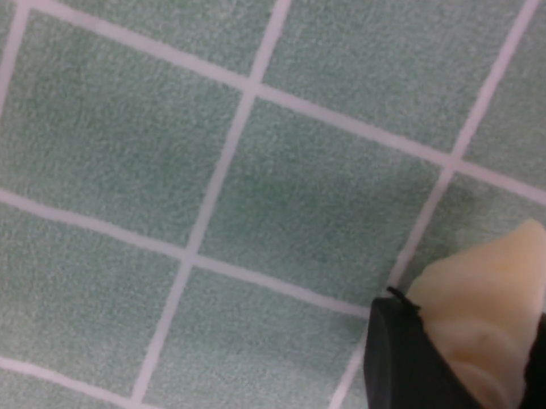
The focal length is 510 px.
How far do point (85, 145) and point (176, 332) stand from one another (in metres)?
0.048

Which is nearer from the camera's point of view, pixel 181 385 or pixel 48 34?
pixel 48 34

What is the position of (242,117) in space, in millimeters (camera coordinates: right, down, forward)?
(-6, -18, 109)

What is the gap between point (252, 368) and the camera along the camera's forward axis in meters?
0.125

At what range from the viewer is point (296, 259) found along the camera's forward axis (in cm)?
11.9

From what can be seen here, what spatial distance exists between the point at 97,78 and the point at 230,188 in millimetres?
36

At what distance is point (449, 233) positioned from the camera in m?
0.121

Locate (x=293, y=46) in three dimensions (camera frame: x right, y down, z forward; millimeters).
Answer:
(4, -33, 107)

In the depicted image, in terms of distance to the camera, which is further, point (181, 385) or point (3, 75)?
point (181, 385)

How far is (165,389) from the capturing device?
0.124 m

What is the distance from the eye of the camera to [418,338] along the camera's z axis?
9.8cm

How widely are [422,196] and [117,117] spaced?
6.9 cm

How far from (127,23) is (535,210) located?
0.323 feet

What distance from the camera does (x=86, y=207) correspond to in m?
0.111

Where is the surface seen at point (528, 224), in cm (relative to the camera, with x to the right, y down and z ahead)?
(5.7, 0.5, 11.9)

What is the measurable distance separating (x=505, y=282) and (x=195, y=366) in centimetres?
7.1

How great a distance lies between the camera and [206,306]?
119 millimetres

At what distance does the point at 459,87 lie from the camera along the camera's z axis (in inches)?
4.42

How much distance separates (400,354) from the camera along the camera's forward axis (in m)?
0.094

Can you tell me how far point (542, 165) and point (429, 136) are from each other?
0.089ft
